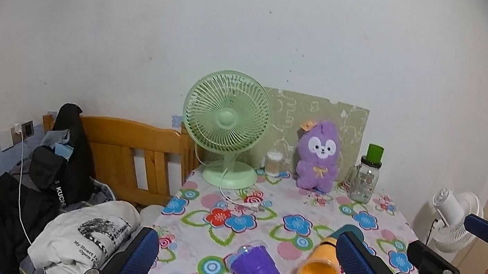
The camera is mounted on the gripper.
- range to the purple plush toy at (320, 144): 63.1 centimeters.
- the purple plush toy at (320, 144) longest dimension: 21.3 centimeters.
